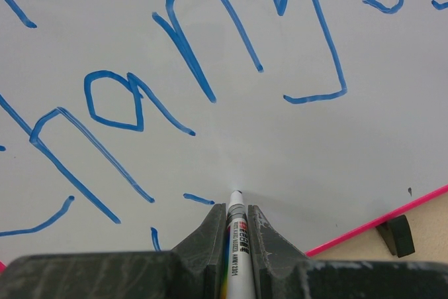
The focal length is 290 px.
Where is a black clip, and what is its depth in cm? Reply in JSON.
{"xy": [394, 230], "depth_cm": 20.2}
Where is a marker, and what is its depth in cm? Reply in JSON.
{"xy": [237, 296], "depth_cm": 6.3}
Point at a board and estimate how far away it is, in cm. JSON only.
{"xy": [144, 106], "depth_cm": 16.2}
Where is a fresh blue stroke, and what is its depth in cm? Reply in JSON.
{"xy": [58, 215], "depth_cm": 18.1}
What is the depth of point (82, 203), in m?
0.180
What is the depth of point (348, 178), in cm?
19.8
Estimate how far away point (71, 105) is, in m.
0.156
